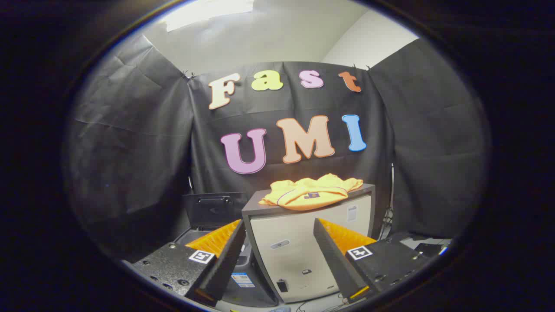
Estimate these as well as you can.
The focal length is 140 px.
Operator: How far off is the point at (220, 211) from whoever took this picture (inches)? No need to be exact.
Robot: I'd say 23 in.
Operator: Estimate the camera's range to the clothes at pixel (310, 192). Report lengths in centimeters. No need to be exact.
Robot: Around 36 cm.
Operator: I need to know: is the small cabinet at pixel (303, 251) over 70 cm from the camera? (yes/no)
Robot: no
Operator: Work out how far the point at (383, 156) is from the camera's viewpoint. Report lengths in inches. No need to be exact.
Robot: 35 in or so.
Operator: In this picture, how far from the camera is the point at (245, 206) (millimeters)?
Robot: About 374 mm from the camera.
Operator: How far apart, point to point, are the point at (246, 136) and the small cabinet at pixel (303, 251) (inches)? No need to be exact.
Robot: Approximately 30 in.
